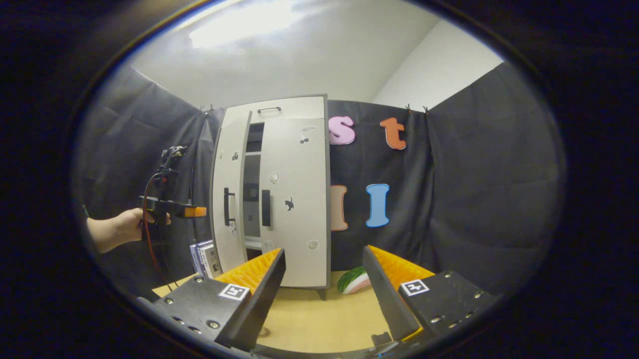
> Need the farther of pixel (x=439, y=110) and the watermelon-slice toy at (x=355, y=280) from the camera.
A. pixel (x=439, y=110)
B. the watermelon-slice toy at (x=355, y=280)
A
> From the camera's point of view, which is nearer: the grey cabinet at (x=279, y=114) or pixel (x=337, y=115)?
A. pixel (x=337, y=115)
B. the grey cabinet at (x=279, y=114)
B
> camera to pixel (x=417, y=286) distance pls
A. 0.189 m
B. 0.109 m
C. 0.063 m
C
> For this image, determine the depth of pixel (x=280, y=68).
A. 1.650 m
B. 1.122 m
A
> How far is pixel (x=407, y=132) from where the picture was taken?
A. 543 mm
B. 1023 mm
B
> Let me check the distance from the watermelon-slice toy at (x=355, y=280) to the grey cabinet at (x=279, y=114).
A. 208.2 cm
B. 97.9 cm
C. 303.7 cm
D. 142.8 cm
B
